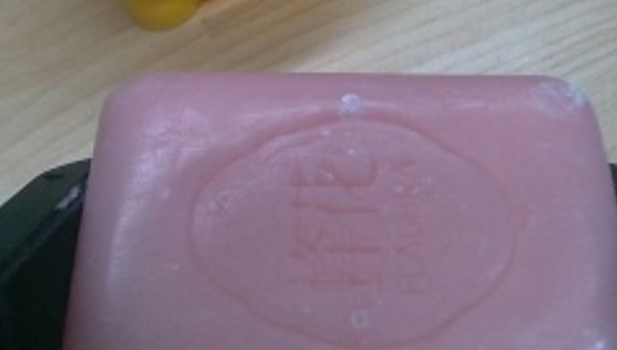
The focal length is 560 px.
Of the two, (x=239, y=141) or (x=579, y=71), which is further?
(x=579, y=71)

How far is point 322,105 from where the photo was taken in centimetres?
8.1

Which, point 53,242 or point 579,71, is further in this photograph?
point 579,71

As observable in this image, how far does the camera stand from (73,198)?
0.080m

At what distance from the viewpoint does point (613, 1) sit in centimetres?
20.2

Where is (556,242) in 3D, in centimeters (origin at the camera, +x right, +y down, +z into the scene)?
(3.3, 0.9, 7.7)

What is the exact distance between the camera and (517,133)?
8.2 centimetres

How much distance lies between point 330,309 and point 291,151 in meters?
0.022

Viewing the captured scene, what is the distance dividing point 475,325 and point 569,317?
0.012 m

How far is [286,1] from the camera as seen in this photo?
0.671 feet

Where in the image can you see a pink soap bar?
(346,260)

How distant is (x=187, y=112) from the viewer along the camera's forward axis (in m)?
0.081

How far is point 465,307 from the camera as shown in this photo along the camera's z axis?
73 mm

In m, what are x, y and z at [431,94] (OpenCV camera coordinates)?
(0.018, -0.012, 0.083)

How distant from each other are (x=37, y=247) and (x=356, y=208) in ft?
0.134

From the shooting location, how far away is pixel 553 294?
0.075 metres

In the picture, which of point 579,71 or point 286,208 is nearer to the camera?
point 286,208

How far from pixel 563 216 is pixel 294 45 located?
135mm
